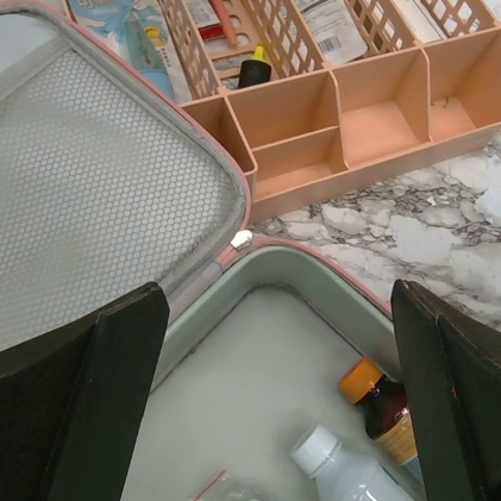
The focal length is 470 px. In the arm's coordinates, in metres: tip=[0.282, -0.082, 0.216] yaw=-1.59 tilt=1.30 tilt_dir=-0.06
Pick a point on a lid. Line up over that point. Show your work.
Lid: at (361, 379)
Spot straight below the gripper: (246, 374)
Error right in the picture ~ 0.072 m
Error up in the picture ~ -0.006 m
Picture right, in the arm's axes = (cos(yaw), sin(yaw)) = (cos(-1.59), sin(-1.59)) = (-0.019, -1.000)
Picture up, in the arm's axes = (-sin(yaw), cos(yaw)) = (1.000, -0.019)
Move = error right * picture right + error up * picture up = 0.072 * (-0.019, -1.000) + (-0.006) * (1.000, -0.019) = (-0.007, -0.072) m
Goal = tip + move = (0.282, -0.082) + (-0.007, -0.072) = (0.275, -0.154) m
Distance to move = sqrt((-0.007)**2 + (-0.072)**2) = 0.072 m
Lined up already (within 0.02 m)? 0.072 >= 0.02, so no
